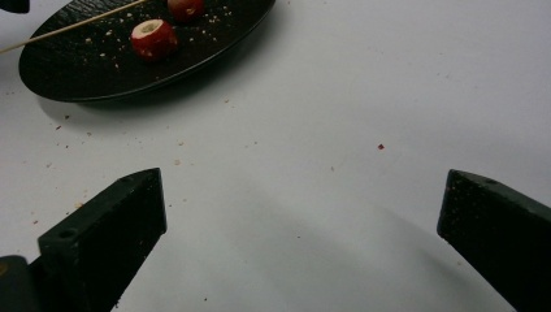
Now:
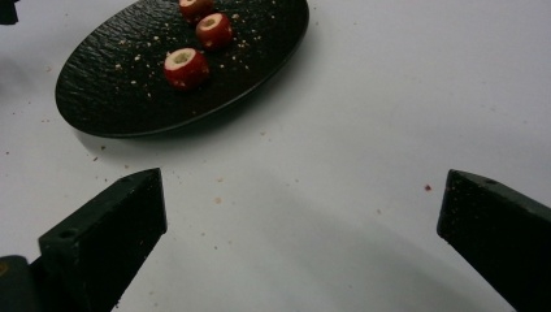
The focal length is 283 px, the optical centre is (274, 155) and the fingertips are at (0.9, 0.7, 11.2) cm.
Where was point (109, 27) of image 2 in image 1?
[82, 4]
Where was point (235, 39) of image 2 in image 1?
[207, 15]
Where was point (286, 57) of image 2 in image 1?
[252, 27]
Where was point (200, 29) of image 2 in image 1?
[172, 1]
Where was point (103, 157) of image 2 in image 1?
[66, 126]
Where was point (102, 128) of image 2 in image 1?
[63, 93]
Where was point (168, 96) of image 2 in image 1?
[134, 66]
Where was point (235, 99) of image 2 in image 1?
[200, 63]
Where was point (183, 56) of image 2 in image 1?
[151, 26]
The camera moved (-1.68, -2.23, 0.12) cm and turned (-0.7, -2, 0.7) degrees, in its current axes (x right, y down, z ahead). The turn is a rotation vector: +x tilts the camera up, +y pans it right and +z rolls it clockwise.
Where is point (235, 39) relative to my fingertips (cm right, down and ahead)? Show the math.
In image 1: (207, 15)
Lens distortion: small
Corrected for the turn = (207, 15) rotated by (0.7, 2, -0.7) degrees = (215, 13)
Disparity in y = 13 − 39 = -26 px
Pixels from centre = 13 − 155 = -142 px
Depth = (focal length × move down − pixels from centre × move ahead) ÷ disparity = (283 × (-2.23) − (-142) × 0.12) ÷ (-26) = (-631.09 − (-17.04)) ÷ (-26) = -614.05 ÷ (-26) = 23.6 cm
Right of the camera = (x − centre x) × depth ÷ focal length = (235 − 274) × 23.6 ÷ 283 = -3.3 cm
Down from the camera = (y − centre y) × depth ÷ focal length = (39 − 155) × 23.6 ÷ 283 = -9.7 cm
Offset = (right, down, depth) − fingertips = (-3.3, -9.7, 23.6) − (0.9, 0.7, 11.2) = (-4.2, -10.4, 12.4) cm
If I closed now, would that point be between the fingertips? no
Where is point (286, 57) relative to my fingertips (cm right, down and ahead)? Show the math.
In image 1: (252, 27)
Lens distortion: small
Corrected for the turn = (252, 27) rotated by (0.7, 2, -0.7) degrees = (260, 23)
Disparity in y = 23 − 57 = -34 px
Pixels from centre = 23 − 155 = -132 px
Depth = (focal length × move down − pixels from centre × move ahead) ÷ disparity = (283 × (-2.23) − (-132) × 0.12) ÷ (-34) = (-631.09 − (-15.84)) ÷ (-34) = -615.25 ÷ (-34) = 18.1 cm
Right of the camera = (x − centre x) × depth ÷ focal length = (286 − 274) × 18.1 ÷ 283 = 0.8 cm
Down from the camera = (y − centre y) × depth ÷ focal length = (57 − 155) × 18.1 ÷ 283 = -6.3 cm
Offset = (right, down, depth) − fingertips = (0.8, -6.3, 18.1) − (0.9, 0.7, 11.2) = (-0.1, -7.0, 6.9) cm
If I closed now, would that point be between the fingertips? no
